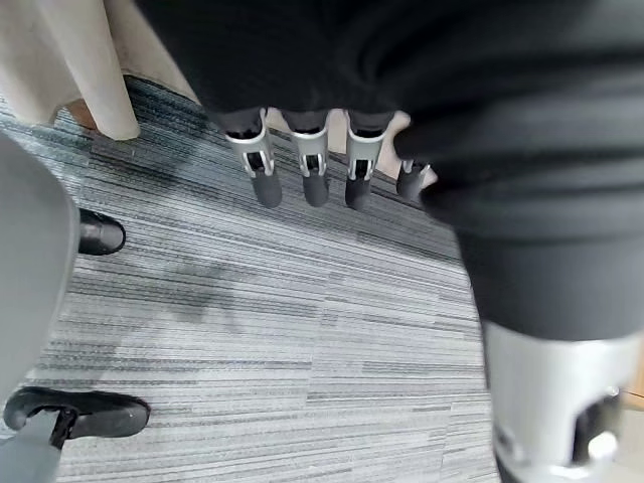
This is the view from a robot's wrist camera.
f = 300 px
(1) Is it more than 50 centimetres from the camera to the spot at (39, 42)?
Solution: no
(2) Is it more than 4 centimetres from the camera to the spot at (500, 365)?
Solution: yes
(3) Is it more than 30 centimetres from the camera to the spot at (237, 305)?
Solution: yes
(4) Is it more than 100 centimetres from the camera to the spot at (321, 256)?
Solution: no
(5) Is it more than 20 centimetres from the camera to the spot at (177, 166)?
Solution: yes
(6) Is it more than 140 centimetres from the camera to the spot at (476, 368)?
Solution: no
